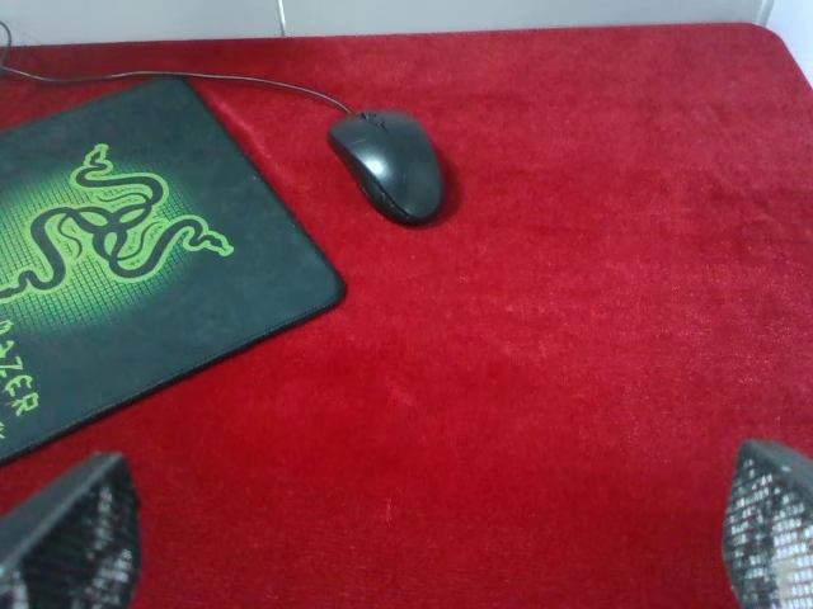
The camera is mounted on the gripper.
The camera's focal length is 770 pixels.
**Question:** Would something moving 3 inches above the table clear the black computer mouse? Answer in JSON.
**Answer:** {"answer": true}

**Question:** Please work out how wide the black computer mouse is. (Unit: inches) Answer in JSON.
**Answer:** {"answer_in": 2}

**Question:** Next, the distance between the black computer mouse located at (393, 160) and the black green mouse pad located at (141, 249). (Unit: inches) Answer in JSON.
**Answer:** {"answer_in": 7}

